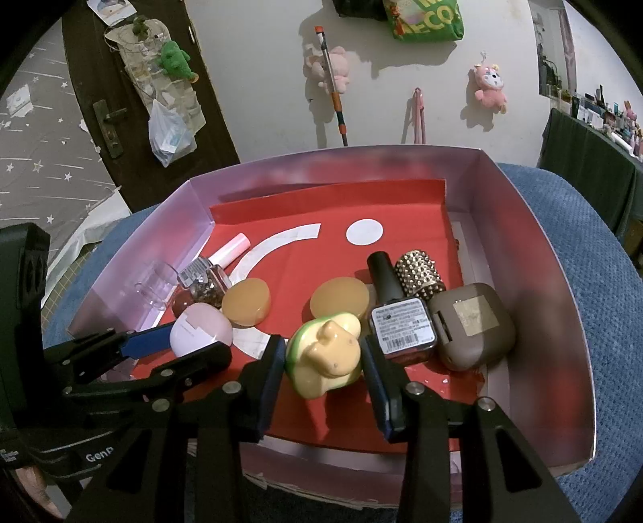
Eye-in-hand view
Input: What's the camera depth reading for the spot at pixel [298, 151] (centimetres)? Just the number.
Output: 125.6
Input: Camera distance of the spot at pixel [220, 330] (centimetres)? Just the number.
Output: 14.8
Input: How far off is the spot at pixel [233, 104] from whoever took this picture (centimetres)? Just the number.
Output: 106.5
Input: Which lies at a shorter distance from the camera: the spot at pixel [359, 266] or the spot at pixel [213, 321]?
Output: spot at pixel [213, 321]
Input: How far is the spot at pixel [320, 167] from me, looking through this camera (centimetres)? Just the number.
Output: 21.1
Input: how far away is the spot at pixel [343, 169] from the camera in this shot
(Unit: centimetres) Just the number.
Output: 20.8
